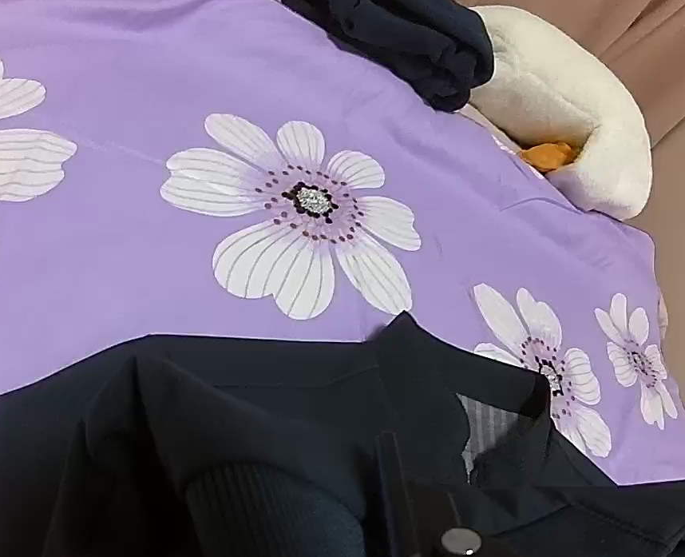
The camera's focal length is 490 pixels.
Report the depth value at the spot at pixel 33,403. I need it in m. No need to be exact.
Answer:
0.18 metres
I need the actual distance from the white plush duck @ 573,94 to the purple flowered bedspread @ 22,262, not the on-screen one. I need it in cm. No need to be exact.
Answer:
78 centimetres
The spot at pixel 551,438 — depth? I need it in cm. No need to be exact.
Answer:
38 centimetres
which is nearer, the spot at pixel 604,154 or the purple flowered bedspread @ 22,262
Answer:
the purple flowered bedspread @ 22,262
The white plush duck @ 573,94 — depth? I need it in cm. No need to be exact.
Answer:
70 centimetres
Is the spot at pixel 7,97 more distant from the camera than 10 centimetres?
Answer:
yes
